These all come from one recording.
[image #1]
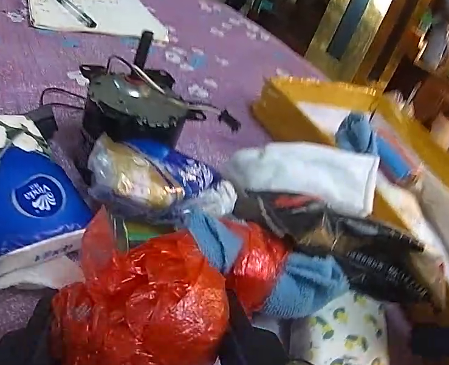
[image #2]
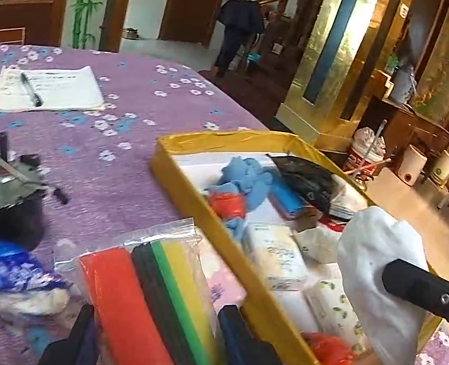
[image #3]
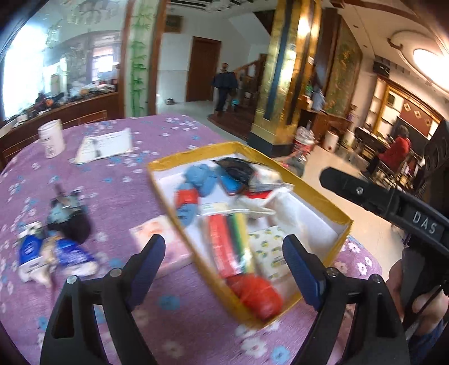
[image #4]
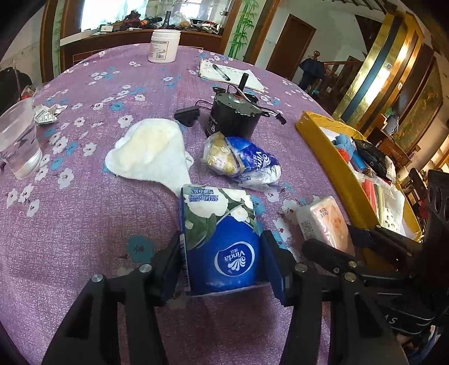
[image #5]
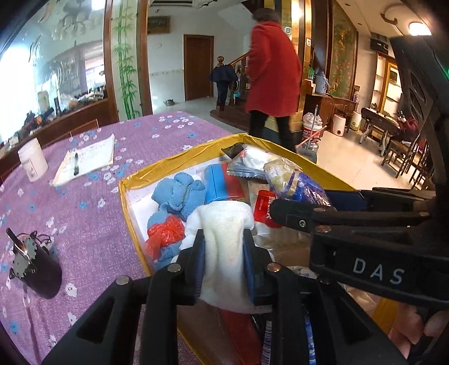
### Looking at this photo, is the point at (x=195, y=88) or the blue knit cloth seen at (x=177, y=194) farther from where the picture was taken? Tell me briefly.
The point at (x=195, y=88) is deeper.

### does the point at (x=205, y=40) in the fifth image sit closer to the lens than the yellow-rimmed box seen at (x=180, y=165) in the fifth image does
No.

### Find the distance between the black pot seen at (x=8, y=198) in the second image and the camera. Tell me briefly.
Looks like 7.2 inches.

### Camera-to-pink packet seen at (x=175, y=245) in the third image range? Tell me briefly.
About 7.7 inches.

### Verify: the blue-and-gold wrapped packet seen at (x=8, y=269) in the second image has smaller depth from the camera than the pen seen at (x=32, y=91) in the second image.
Yes.

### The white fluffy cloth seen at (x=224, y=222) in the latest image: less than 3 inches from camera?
No.

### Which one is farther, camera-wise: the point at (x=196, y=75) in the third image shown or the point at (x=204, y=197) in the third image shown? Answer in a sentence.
The point at (x=196, y=75) in the third image shown is more distant.

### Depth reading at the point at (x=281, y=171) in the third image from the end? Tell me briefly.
Depth: 13.4 inches.

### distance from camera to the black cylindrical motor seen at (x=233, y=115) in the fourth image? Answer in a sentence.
The black cylindrical motor seen at (x=233, y=115) in the fourth image sits about 6.6 inches away.

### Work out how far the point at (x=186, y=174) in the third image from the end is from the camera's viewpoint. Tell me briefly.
Looks like 11.2 inches.

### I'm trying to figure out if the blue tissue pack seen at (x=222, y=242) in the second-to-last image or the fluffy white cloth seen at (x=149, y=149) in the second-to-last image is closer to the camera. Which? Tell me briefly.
the blue tissue pack

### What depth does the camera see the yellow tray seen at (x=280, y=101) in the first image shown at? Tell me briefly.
Roughly 13.0 inches.

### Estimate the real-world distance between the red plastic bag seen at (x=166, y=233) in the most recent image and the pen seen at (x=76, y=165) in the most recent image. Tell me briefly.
About 14.5 inches apart.

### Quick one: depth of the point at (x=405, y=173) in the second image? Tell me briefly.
Estimated at 129.9 inches.

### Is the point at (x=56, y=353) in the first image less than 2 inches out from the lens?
No.

